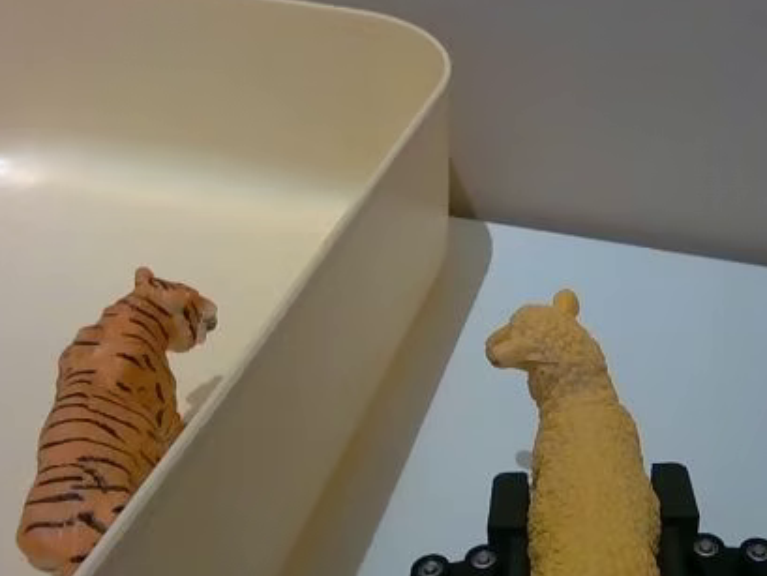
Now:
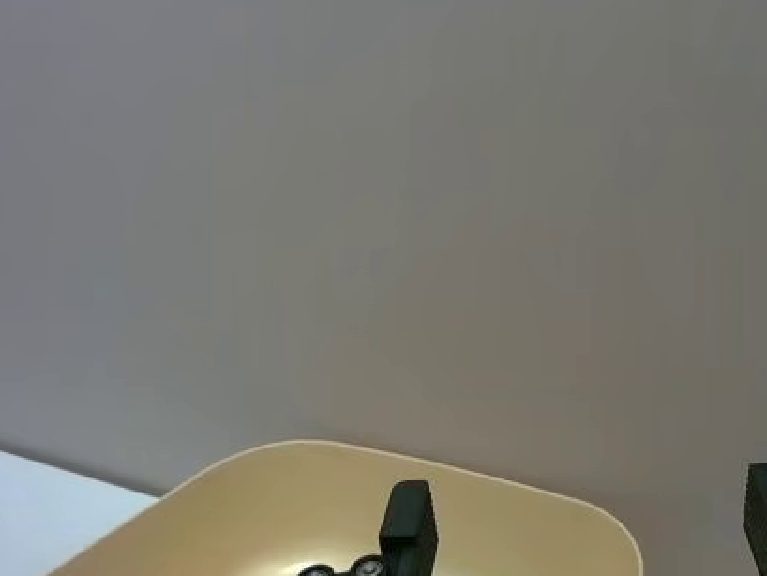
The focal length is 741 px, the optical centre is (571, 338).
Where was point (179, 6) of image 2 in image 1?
out of view
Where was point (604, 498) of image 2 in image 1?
[397, 5]
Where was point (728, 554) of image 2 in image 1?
[566, 72]
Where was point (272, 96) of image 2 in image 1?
out of view
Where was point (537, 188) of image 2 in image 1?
out of view
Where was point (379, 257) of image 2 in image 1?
out of view
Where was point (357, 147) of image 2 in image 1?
out of view
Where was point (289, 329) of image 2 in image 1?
out of view
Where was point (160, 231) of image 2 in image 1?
out of view
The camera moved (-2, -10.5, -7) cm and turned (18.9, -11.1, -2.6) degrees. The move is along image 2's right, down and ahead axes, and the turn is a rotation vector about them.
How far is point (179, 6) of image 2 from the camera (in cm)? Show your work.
Match in image 1: out of view, so can't triangulate
Estimated depth ≈ 33.0 cm
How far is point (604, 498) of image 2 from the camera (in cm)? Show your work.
Match in image 1: (397, 5)
Lens distortion: small
With the camera's turn undone = (397, 5) rotated by (-18.9, 11.1, 2.6) degrees = (561, 271)
Parallax in y = 271 - 498 = -227 px
Pixels from centre = 271 - 338 = -67 px
Depth = (focal length * move down - pixels from centre * move ahead) / parallax = (741 * (-10.5) - (-67) * (-7)) / (-227) = (-7780.5 - 469) / (-227) = -8249.5 / (-227) = 36.3 cm
